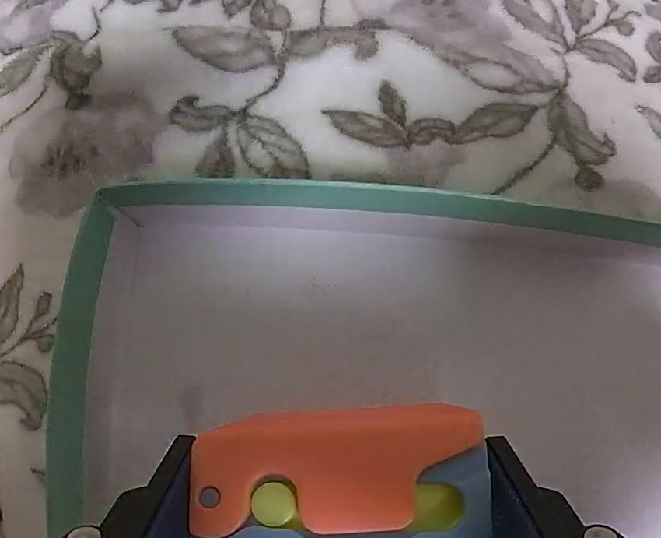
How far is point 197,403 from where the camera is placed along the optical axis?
0.148 m

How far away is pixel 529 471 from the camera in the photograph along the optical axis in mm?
139

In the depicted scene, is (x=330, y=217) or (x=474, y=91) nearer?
(x=330, y=217)

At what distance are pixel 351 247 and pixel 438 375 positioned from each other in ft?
0.167

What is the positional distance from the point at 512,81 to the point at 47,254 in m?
0.199

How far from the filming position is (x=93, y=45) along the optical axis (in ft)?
0.612

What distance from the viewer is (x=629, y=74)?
0.181m

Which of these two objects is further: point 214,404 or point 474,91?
point 474,91

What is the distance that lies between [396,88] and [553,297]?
98 mm

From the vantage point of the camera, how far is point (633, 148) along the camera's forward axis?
17.2cm

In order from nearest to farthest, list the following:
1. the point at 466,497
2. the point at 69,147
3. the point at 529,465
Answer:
the point at 466,497, the point at 529,465, the point at 69,147

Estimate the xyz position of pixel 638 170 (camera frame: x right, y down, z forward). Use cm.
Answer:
(12.9, -4.5, 16.9)

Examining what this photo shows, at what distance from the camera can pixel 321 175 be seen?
169mm

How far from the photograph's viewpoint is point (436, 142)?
0.172m

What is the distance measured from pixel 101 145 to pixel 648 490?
9.93 inches

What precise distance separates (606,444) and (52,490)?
0.606 ft

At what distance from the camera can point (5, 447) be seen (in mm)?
147

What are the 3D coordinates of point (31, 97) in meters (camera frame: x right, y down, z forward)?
(-0.139, -0.084, 0.183)

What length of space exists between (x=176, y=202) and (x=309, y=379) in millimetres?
71

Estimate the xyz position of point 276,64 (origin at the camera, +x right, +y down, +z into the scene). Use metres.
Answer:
(-0.022, -0.083, 0.180)

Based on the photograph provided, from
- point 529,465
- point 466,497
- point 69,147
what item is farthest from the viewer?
point 69,147

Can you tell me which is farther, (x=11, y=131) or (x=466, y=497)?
(x=11, y=131)

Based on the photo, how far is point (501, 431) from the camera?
14.3 centimetres
